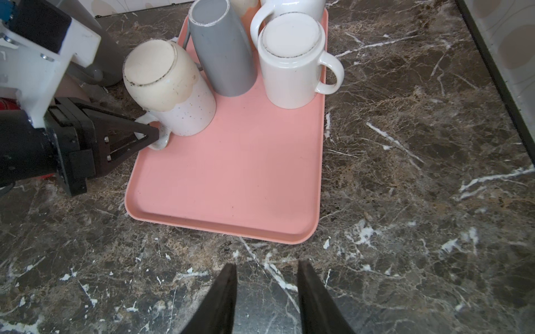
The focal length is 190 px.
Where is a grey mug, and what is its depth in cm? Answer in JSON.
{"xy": [220, 38], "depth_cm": 22.5}
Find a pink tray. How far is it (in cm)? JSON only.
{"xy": [235, 179], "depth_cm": 26.3}
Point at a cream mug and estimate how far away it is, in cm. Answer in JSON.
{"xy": [274, 12], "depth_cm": 24.6}
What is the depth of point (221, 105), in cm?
30.4
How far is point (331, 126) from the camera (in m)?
0.272
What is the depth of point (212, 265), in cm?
23.5
